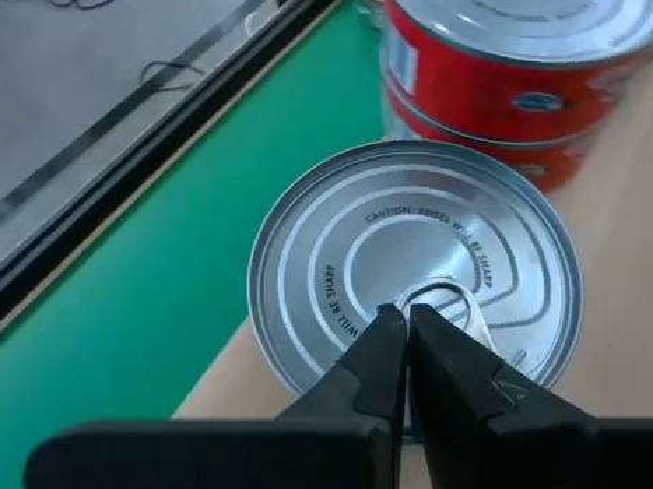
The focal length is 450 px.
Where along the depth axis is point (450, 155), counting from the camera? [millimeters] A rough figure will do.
126

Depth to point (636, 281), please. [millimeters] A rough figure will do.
130

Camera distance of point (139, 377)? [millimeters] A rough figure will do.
290

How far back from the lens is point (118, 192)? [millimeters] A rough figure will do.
355

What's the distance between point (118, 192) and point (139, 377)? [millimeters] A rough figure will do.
145

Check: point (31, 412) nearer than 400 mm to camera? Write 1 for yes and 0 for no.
1

